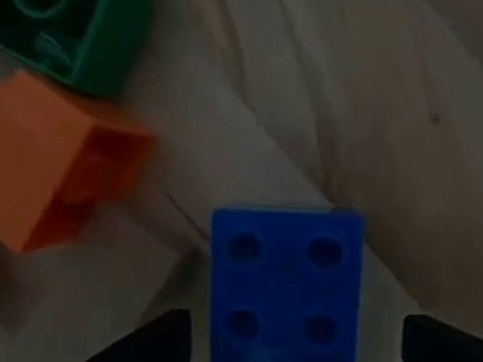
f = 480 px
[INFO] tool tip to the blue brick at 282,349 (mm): 8
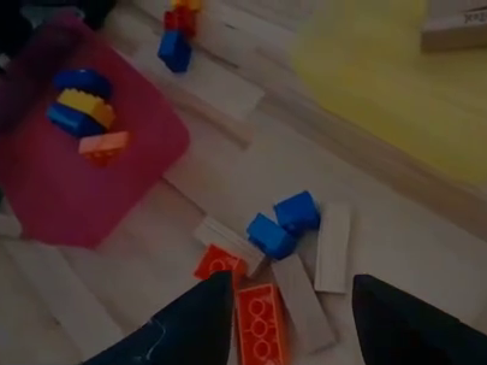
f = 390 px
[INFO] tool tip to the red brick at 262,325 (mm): 208
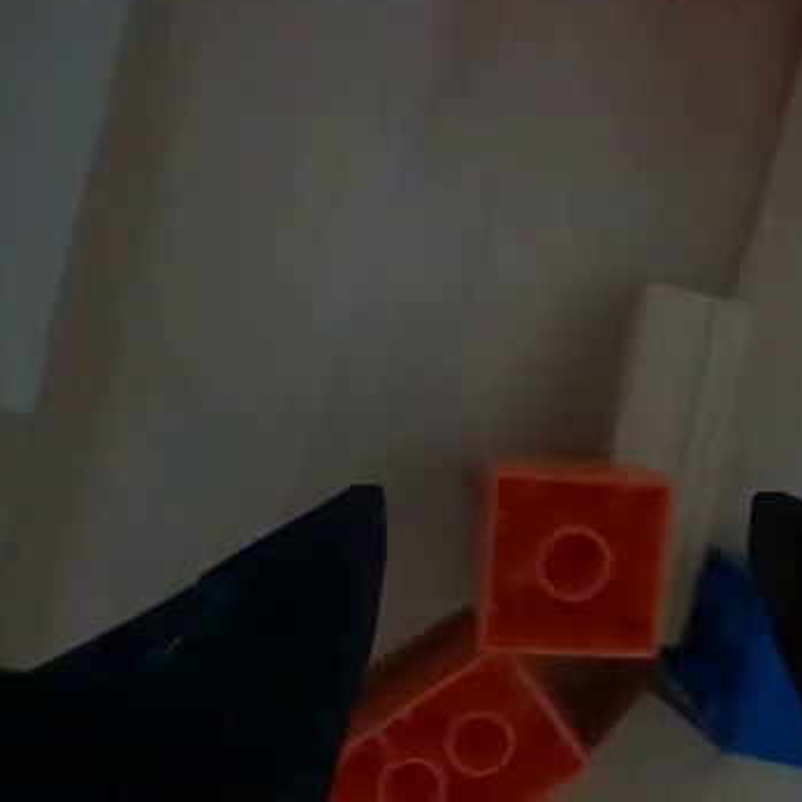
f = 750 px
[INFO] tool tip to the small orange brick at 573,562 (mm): 24
